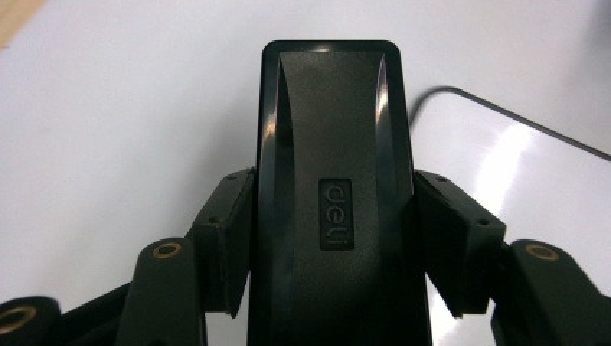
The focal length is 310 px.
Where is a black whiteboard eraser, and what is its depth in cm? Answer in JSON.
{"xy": [332, 179], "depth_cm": 8.2}
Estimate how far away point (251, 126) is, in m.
0.183
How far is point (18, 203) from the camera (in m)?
0.173
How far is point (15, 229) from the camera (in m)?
0.169
